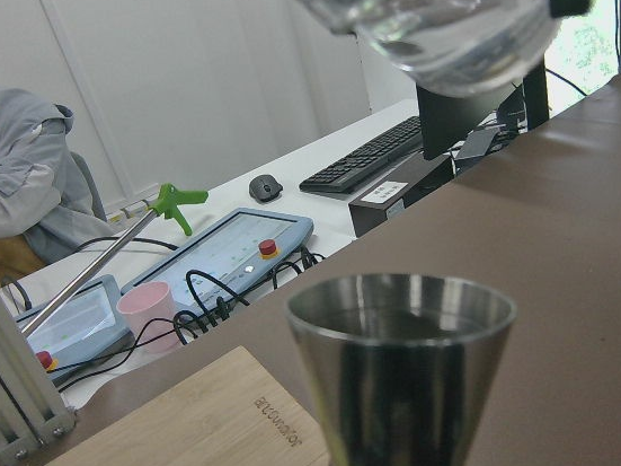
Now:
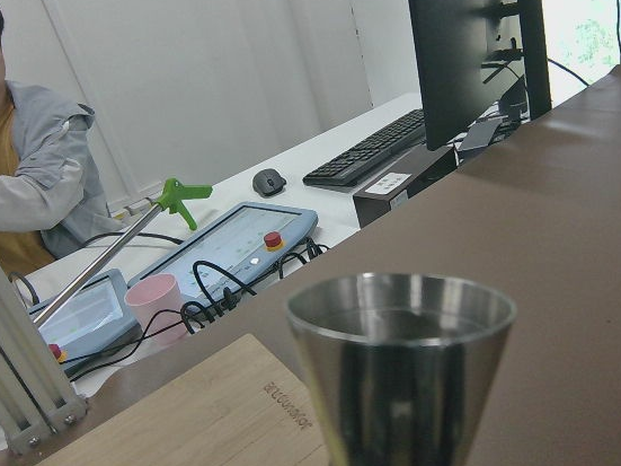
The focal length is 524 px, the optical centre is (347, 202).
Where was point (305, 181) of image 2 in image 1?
[302, 187]
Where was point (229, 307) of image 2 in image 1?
[222, 316]
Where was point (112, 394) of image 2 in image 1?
[101, 406]
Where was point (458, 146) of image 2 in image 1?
[455, 154]
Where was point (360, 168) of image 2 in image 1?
[356, 175]
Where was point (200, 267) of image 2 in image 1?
[193, 276]
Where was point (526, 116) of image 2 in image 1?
[524, 126]
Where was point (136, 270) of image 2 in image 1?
[130, 276]
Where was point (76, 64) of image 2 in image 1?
[73, 66]
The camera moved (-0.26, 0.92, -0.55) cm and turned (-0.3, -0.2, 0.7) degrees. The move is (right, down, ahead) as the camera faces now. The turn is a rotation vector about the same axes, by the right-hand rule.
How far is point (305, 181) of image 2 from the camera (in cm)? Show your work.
Same point in image 1: (302, 187)
Lens distortion: small
Without the rotation = (302, 187) rotated by (0.3, 0.2, -0.7) degrees = (304, 185)
Shift in y = 185 - 181 = 4 px, too small to triangulate
Depth by eye ~ 117.8 cm
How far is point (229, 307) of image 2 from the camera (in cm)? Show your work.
Same point in image 1: (222, 316)
Lens distortion: small
Without the rotation = (222, 316) rotated by (0.3, 0.2, -0.7) degrees = (225, 315)
Shift in y = 315 - 307 = 8 px, too small to triangulate
Depth by eye ~ 72.2 cm
